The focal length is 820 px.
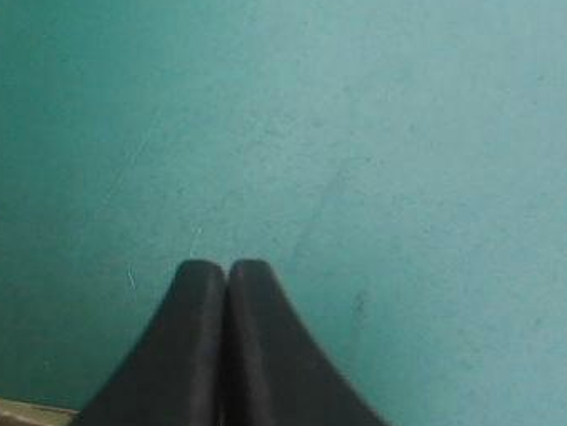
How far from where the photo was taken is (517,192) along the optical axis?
349 mm

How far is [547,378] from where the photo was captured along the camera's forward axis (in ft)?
1.122

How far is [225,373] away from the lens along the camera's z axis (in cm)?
10.5

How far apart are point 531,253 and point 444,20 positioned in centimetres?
10.3

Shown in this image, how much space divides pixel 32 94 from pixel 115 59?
41 millimetres

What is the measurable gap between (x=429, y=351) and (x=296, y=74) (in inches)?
4.98

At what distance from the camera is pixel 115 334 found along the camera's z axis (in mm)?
353

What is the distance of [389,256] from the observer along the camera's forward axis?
0.350 metres

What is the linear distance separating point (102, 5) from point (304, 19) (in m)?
0.093

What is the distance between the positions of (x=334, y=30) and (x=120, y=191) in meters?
0.118

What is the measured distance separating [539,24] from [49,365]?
0.252 metres

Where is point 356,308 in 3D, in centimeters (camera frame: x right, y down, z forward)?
(2.9, 3.8, 34.9)

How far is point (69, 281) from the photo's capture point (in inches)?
14.00

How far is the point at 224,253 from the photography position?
354 mm

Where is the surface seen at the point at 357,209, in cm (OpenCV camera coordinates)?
(3.1, -0.2, 35.2)

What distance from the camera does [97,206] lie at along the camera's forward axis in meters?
0.358

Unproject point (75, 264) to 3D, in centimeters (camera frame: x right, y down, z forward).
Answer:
(-9.0, 2.2, 35.6)

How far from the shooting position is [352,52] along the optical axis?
0.358 m
